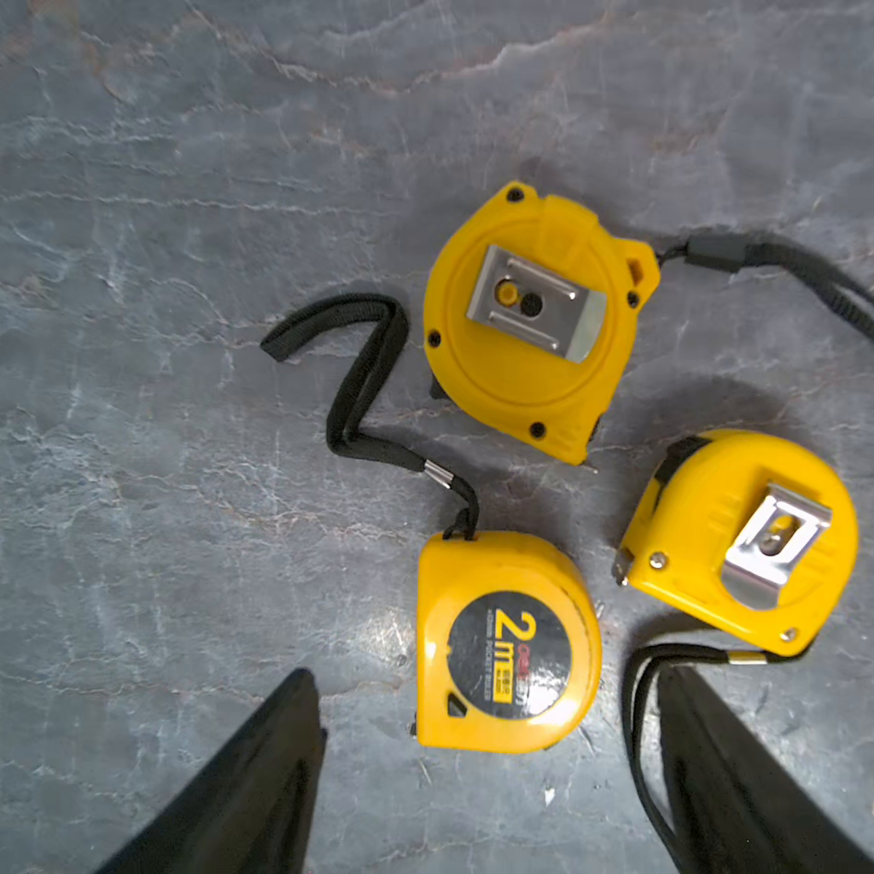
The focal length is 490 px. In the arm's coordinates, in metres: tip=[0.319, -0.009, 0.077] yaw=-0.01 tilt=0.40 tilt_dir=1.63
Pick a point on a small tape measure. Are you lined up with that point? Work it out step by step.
Small tape measure: at (506, 620)
Spot straight below the gripper: (486, 602)
Gap right in the image ≈ 0.006 m
Gap up in the image ≈ -0.005 m
Image right, in the arm's axes = (cos(yaw), sin(yaw)) = (cos(-0.01), sin(-0.01)) = (1.000, -0.010)
Image up, in the arm's axes = (-sin(yaw), cos(yaw)) = (0.010, 1.000)
Move = gap right * image right + gap up * image up = 0.006 * (1.000, -0.010) + (-0.005) * (0.010, 1.000) = (0.006, -0.005) m
Goal = tip + move = (0.319, -0.009) + (0.006, -0.005) = (0.325, -0.014) m
Length of the move = sqrt(0.006^2 + (-0.005)^2) = 0.008 m
Lined up (within 0.02 m)? 0.008 < 0.02, so yes
